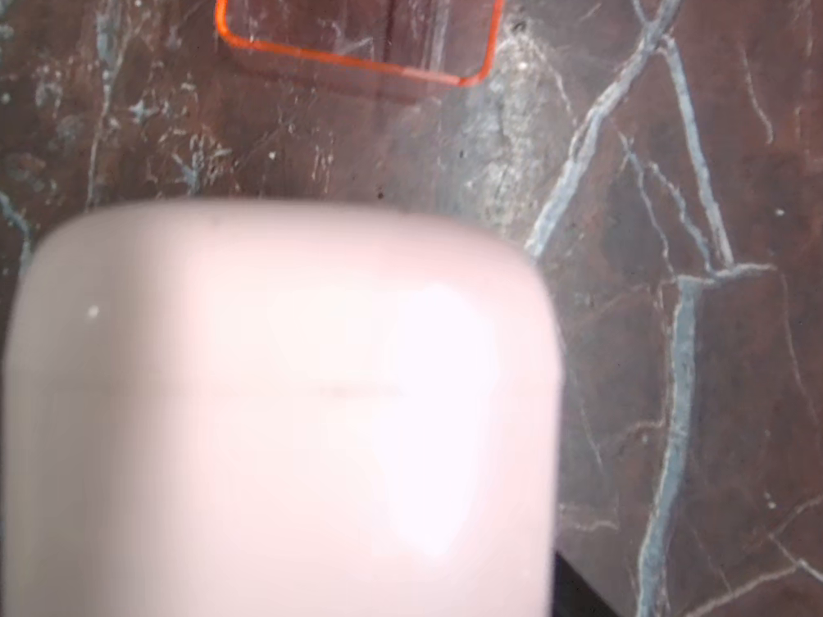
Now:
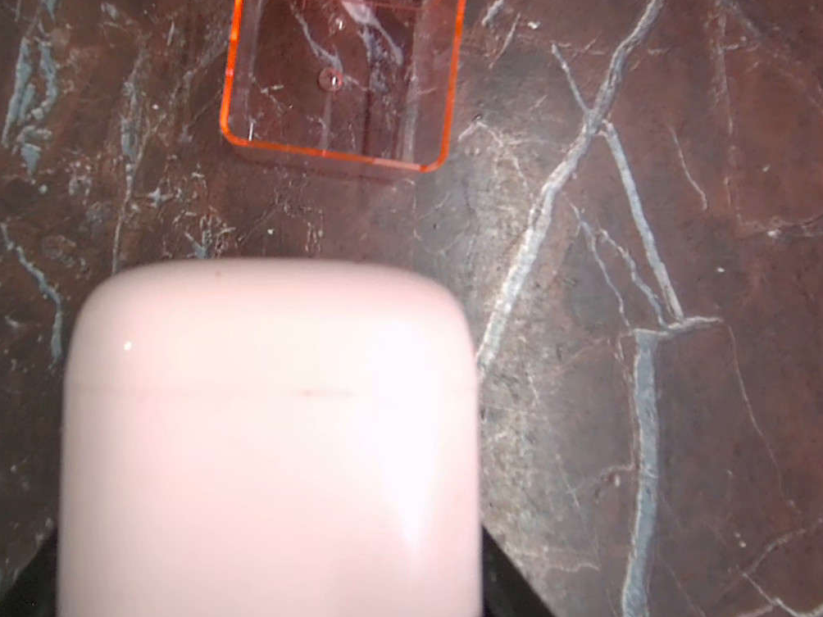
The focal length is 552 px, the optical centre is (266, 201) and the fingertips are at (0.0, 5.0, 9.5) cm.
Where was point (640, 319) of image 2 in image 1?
[685, 265]
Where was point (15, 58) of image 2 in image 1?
out of view
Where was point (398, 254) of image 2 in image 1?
[419, 185]
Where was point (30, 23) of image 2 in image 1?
out of view
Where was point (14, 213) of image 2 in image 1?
out of view
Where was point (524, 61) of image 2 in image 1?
out of view
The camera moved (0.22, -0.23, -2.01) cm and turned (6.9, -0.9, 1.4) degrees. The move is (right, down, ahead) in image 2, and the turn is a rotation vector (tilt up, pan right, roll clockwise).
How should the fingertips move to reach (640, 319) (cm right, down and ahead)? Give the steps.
In image 1: (685, 265)
Lens distortion: small
With the camera's turn undone = (685, 265) rotated by (-6.9, 0.9, -1.4) degrees = (710, 324)
Parallax in x = 710 - 640 = 70 px
Pixels from centre = 710 - 266 = 444 px
Depth = (focal length · move right - pixels from centre · move ahead) / parallax = (552 · 0.22 - 444 · (-2.01)) / 70 = (121.44 - (-892.44)) / 70 = 1013.88 / 70 = 14.5 cm
Right of the camera ≈ 9.9 cm
Down from the camera ≈ 2.9 cm
Offset = (right, down, depth) - fingertips = (9.9, 2.9, 14.5) - (0.0, 5.0, 9.5) = (9.9, -2.1, 5.0) cm
Would closing now pinch that exact spot? no
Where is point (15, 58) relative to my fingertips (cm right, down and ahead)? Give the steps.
In image 1: out of view, so can't triangulate
Depth by eye ≈ 15.4 cm
Right of the camera ≈ -7.0 cm
Down from the camera ≈ -3.7 cm
Offset = (right, down, depth) - fingertips = (-7.0, -3.7, 15.4) - (0.0, 5.0, 9.5) = (-7.0, -8.7, 5.9) cm
Would closing now pinch that exact spot? no
